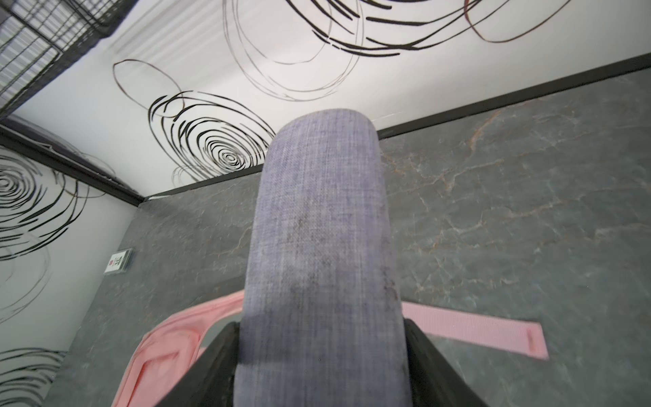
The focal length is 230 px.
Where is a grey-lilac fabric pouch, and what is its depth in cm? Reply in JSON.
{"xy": [320, 229], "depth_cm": 8.3}
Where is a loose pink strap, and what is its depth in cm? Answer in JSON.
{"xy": [475, 332], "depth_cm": 23.0}
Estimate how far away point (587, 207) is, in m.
0.234
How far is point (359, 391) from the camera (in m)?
0.063
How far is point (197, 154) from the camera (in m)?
0.568
